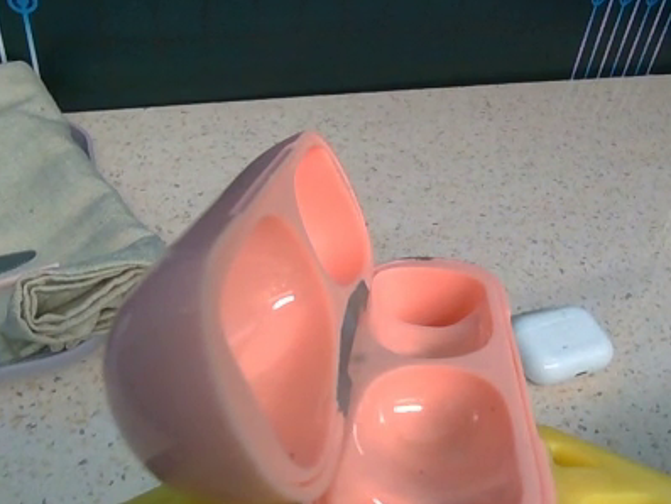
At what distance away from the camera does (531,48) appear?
2.061 feet

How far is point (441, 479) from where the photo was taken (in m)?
0.07

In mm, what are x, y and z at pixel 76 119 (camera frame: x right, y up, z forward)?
(-192, 100, 515)

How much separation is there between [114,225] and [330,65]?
26.8cm

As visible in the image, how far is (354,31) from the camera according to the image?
1.825ft

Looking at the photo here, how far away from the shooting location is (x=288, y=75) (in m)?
0.56

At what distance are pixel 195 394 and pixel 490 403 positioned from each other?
3.1 centimetres

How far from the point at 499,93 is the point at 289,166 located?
0.58 metres

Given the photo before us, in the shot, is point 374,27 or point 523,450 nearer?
point 523,450

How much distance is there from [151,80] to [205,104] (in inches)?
1.77

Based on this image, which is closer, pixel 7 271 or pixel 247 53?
pixel 7 271

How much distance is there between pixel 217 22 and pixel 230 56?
31 mm

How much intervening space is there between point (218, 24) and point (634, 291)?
367 millimetres

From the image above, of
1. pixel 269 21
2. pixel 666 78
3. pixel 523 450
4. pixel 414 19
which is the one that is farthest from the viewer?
pixel 666 78

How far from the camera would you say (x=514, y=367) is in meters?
0.07

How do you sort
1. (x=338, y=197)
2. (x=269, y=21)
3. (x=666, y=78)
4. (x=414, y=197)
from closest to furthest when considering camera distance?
1. (x=338, y=197)
2. (x=414, y=197)
3. (x=269, y=21)
4. (x=666, y=78)

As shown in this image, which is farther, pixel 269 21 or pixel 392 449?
pixel 269 21

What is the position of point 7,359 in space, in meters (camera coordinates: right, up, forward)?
(-0.157, -0.051, 0.340)

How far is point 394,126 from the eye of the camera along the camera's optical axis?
1.823ft

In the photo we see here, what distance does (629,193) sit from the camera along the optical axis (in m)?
0.51

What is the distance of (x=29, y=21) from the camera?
0.47 m

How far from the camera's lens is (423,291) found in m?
0.09

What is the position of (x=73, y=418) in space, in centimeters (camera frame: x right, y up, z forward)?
(-12.1, -7.8, 32.8)
